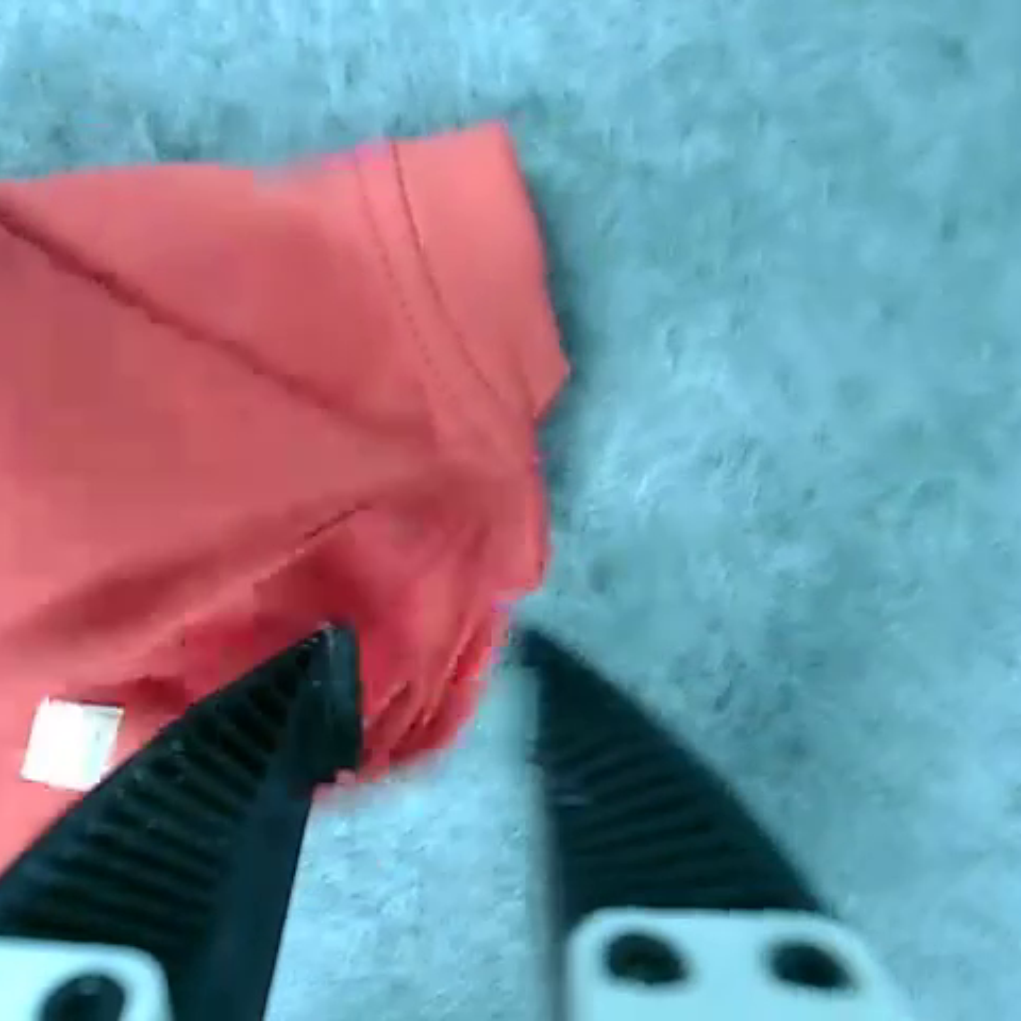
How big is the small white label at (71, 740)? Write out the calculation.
Physical span ~ 1.7 cm
Opposite edges: (62, 790), (79, 702)
Span in the image = sqrt((79 - 62)**2 + (790 - 702)**2) = 90 px
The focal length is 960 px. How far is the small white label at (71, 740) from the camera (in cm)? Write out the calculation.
Distance from the camera = focal length * physical span / span in the image = 960 * 1.7 / 90 = 18.1 cm
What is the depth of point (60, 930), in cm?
8.1
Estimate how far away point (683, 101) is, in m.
0.18
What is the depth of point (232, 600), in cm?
16.9
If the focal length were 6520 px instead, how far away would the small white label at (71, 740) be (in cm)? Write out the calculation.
Distance from the camera = focal length * physical span / span in the image = 6520 * 1.7 / 90 = 123.2 cm
